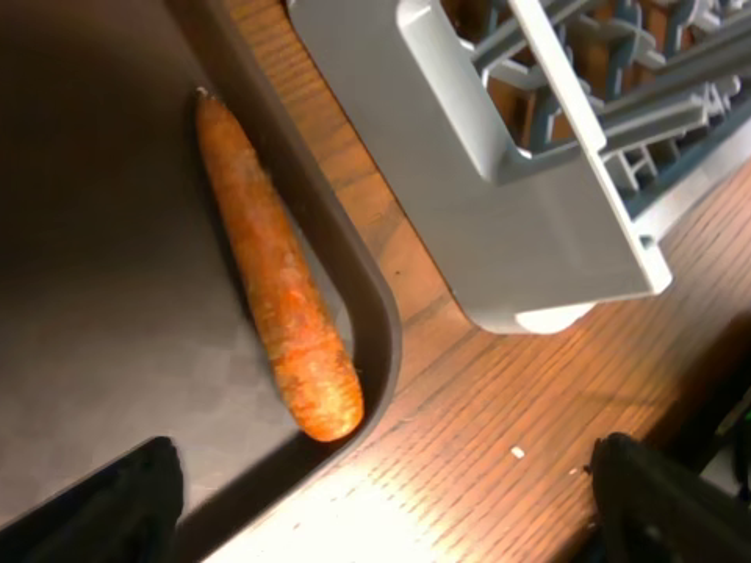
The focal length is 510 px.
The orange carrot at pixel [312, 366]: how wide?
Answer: The orange carrot at pixel [312, 366]: about 2.1 centimetres.
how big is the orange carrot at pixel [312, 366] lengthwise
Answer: Looks like 12.7 centimetres.
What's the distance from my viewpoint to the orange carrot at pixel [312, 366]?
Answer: Depth: 17.2 centimetres.
